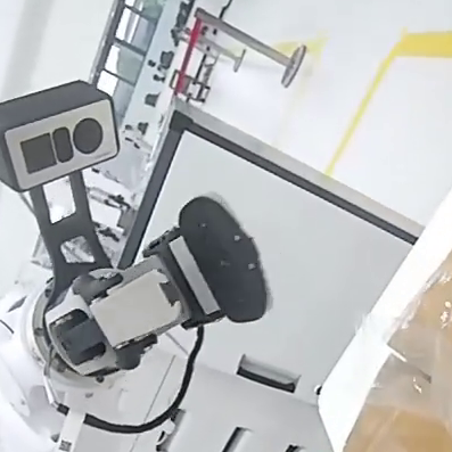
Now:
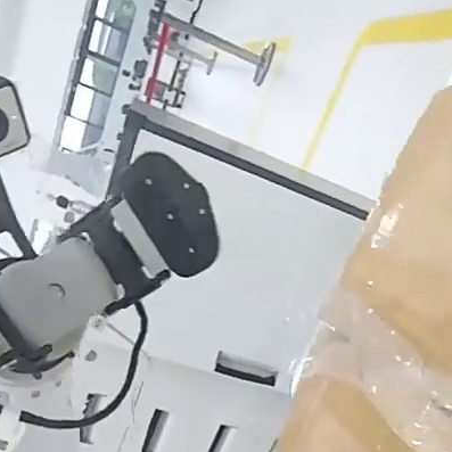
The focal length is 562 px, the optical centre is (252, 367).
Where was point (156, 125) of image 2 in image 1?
[200, 127]
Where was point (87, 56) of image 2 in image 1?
[113, 43]
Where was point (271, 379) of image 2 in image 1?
[291, 386]
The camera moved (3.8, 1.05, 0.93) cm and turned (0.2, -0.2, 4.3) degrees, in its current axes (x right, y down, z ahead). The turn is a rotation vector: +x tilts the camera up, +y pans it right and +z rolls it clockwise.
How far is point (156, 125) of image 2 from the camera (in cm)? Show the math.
Same point in image 1: (200, 127)
Lens distortion: too large to triangulate
Depth by eye: about 77.2 cm
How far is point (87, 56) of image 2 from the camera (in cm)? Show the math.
Same point in image 1: (113, 43)
Lens distortion: too large to triangulate
Depth by eye: about 462.9 cm
